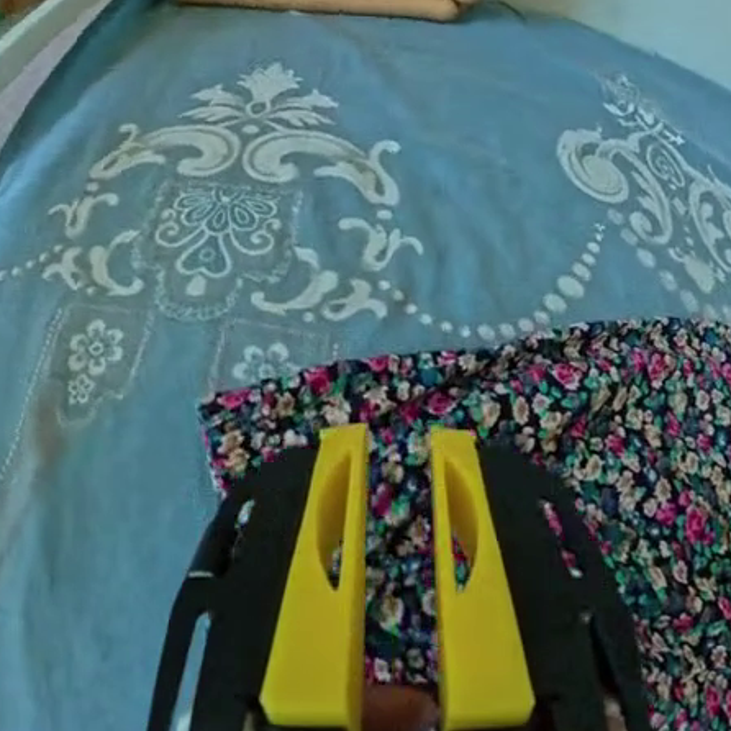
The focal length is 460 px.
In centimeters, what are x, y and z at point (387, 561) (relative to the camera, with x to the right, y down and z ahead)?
(0.9, 8.9, 19.7)

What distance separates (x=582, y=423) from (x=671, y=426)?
2.66 inches

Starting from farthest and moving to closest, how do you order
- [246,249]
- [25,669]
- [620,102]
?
[620,102] → [246,249] → [25,669]

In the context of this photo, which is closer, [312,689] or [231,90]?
[312,689]

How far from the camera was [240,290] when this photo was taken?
0.906 ft

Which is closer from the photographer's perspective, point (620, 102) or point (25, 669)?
point (25, 669)

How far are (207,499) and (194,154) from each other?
25.6cm

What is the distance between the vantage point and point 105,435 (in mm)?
233

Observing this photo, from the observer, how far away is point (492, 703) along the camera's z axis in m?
0.053

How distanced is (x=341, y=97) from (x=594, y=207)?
224 mm

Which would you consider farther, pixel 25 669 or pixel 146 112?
pixel 146 112

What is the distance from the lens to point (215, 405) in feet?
0.696

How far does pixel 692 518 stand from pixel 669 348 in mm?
115

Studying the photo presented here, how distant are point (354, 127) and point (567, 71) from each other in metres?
0.263

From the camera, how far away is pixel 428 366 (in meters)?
0.235

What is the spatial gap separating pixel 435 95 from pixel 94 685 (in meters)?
0.485

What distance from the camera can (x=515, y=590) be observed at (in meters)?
0.071

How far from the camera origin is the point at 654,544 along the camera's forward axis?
20.8cm

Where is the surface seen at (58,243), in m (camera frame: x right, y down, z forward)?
(-0.216, -0.094, 0.285)

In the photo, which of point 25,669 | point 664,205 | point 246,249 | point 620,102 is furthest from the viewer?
point 620,102

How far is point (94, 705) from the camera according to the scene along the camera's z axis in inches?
6.76

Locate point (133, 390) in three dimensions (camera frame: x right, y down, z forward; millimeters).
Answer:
(-132, 10, 245)

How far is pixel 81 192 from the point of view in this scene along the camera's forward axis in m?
0.306
